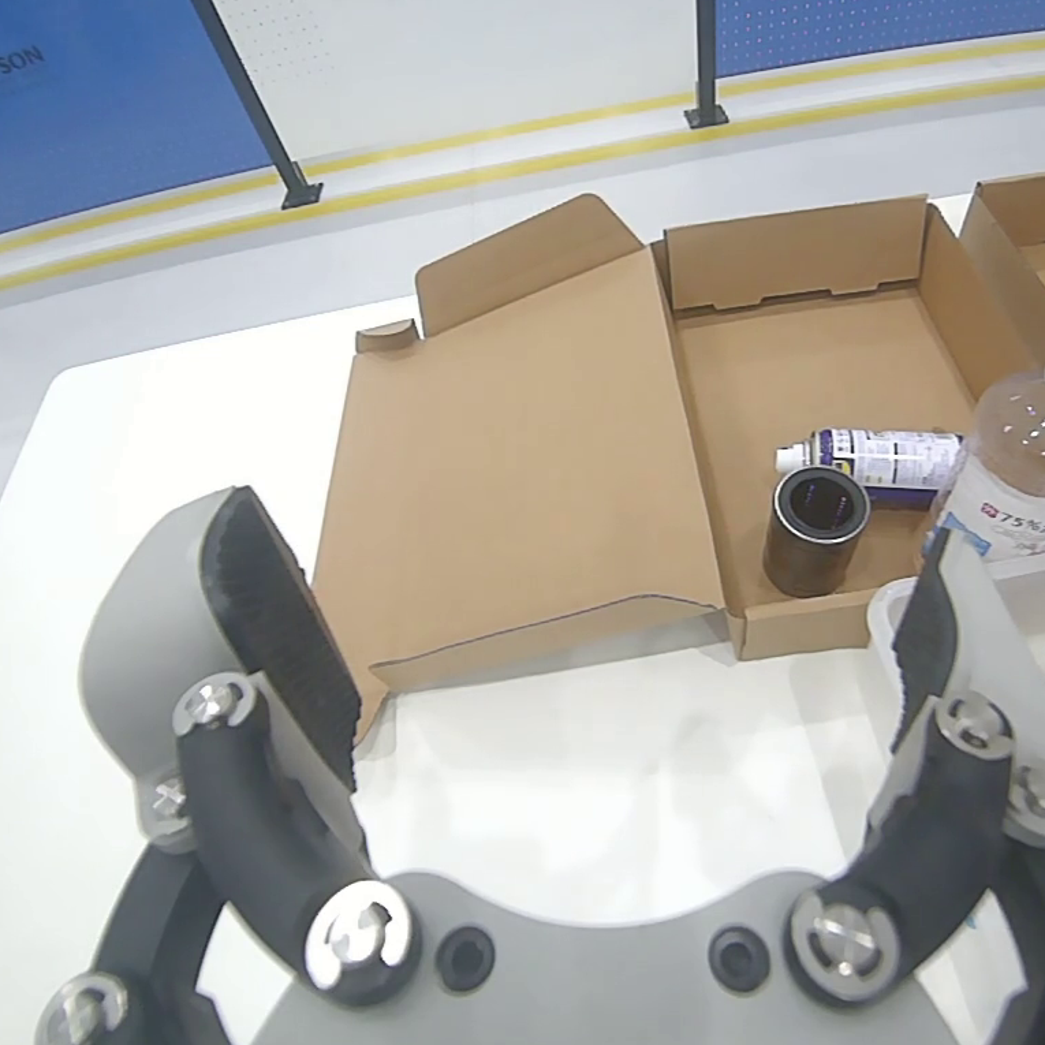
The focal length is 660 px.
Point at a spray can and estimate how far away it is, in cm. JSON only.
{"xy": [873, 461], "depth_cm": 39.9}
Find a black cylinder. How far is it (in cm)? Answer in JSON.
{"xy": [817, 534], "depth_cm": 34.4}
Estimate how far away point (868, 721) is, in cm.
35.7
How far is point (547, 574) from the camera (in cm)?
38.6
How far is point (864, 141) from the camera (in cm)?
205.0
